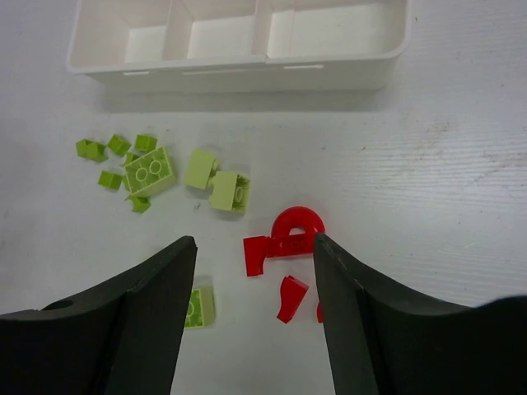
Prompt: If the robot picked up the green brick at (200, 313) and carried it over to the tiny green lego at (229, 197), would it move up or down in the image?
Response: Up

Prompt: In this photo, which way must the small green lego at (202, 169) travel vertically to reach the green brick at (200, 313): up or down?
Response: Down

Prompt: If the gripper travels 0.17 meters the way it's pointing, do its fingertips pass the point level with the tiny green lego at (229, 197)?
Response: Yes

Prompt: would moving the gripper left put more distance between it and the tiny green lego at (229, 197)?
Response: No

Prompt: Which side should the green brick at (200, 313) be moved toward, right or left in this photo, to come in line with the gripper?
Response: Right

